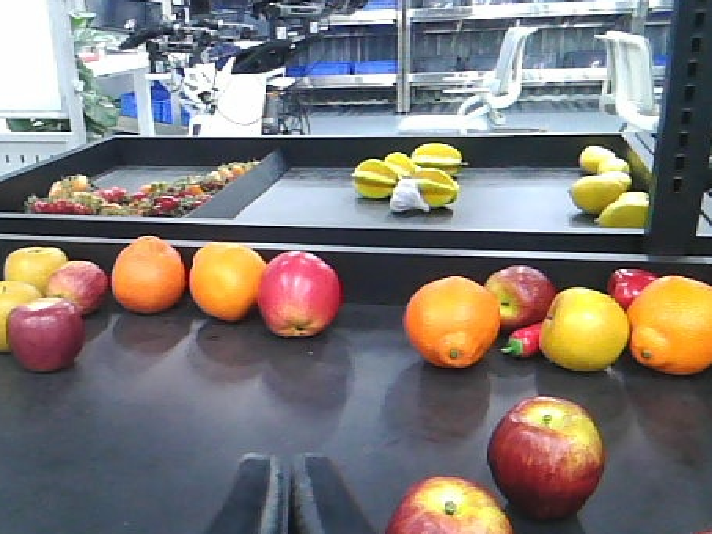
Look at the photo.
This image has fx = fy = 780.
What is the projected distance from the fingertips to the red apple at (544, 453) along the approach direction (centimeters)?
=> 35.5
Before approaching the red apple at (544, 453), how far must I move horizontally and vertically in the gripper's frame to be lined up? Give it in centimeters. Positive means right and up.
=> [+17.9, -20.0]
